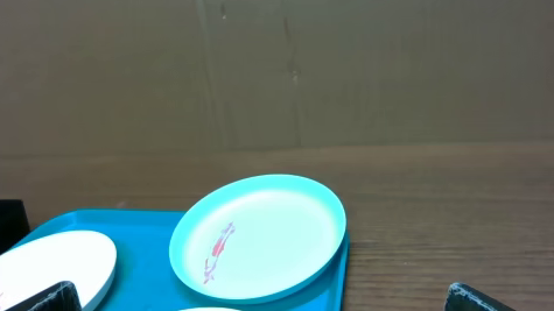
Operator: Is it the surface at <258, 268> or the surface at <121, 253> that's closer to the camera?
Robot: The surface at <258, 268>
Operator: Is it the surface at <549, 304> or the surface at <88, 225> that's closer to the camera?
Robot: The surface at <549, 304>
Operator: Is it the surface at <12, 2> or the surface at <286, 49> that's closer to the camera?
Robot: The surface at <286, 49>
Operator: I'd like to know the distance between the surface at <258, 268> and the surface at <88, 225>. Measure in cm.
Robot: 27.9 cm
